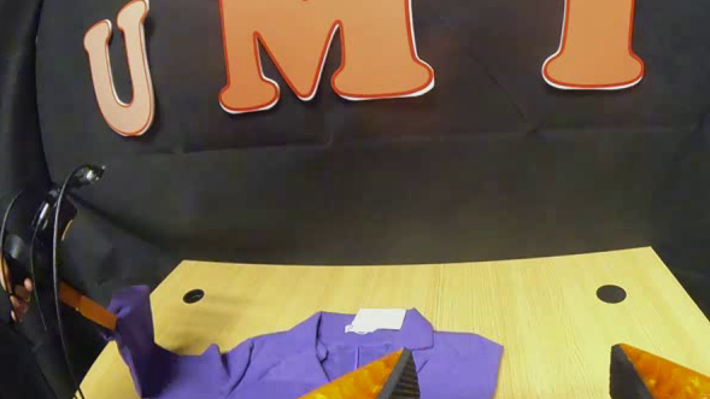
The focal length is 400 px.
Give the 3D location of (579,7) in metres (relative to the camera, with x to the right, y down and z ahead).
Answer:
(0.262, -0.286, 0.380)

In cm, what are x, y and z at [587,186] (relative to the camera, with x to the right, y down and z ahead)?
(37.5, -2.4, 55.1)

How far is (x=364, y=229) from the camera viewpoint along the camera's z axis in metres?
0.72

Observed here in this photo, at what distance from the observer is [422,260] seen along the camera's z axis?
0.74 meters

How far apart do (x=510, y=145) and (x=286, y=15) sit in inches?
15.75

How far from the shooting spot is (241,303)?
29.15 inches

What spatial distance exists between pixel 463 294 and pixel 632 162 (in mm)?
386

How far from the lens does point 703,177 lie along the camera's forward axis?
46.4 cm

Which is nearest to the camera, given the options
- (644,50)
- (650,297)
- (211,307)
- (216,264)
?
(644,50)

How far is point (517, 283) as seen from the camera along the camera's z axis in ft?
2.06

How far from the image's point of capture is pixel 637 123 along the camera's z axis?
0.46 metres

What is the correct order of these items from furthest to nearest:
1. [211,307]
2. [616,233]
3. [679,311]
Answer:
[211,307] → [616,233] → [679,311]

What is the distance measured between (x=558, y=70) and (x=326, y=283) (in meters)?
0.60

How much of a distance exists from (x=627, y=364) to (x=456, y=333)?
1.524 feet

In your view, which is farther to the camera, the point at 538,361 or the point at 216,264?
the point at 216,264

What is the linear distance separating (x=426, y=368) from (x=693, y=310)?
438 mm

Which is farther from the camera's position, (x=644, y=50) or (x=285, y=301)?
(x=285, y=301)

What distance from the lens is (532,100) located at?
0.48m

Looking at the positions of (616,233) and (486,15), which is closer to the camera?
(486,15)

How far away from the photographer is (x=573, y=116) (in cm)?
48.0

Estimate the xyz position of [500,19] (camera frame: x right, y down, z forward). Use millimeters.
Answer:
(167, -264, 424)

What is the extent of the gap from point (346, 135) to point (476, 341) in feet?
1.29

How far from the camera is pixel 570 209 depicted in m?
0.59
